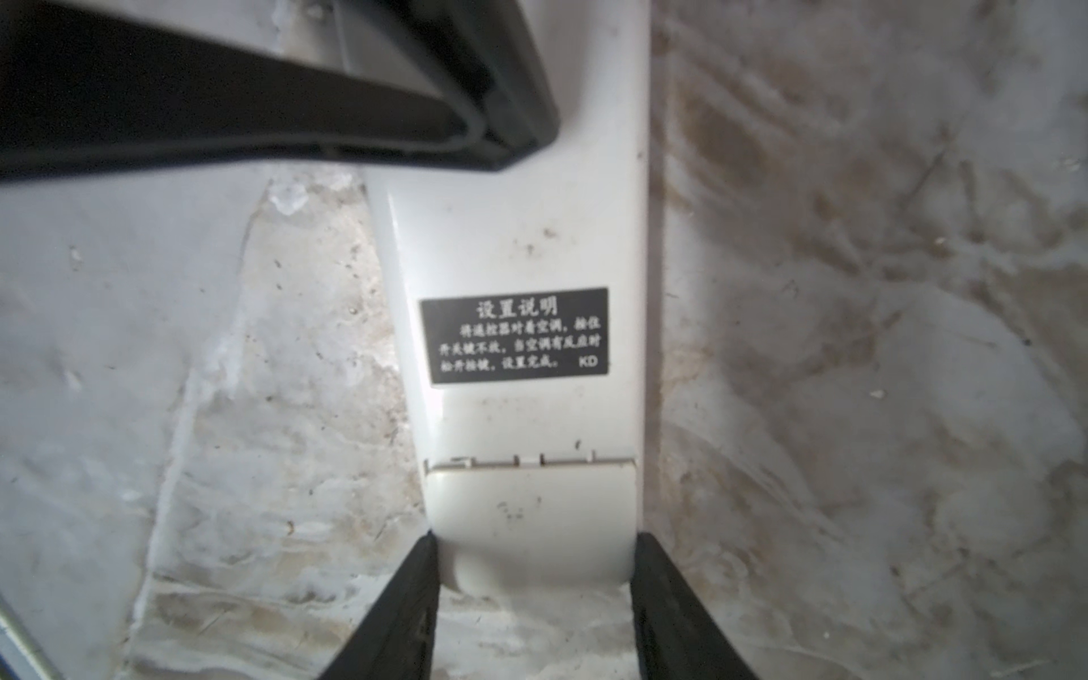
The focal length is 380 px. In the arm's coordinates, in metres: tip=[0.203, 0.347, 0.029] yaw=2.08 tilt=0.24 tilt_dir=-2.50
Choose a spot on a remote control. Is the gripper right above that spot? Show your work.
Remote control: pixel (517, 247)
Spot straight below the gripper: (530, 555)
Gap right in the picture ≈ -0.001 m
Gap up in the picture ≈ 0.069 m
Picture right, in the arm's axes = (cos(yaw), sin(yaw)) = (cos(2.08), sin(2.08)) = (-0.487, 0.873)
Picture up, in the arm's axes = (-sin(yaw), cos(yaw)) = (-0.873, -0.487)
Move = gap right × picture right + gap up × picture up = -0.001 × (-0.487, 0.873) + 0.069 × (-0.873, -0.487) = (-0.060, -0.034) m
Target = tip + move = (0.203, 0.347) + (-0.060, -0.034) = (0.143, 0.313) m
Length of the move = √((-0.060)² + (-0.034)²) = 0.069 m
Lined up (within 0.02 m)? 0.069 ≥ 0.02, so no
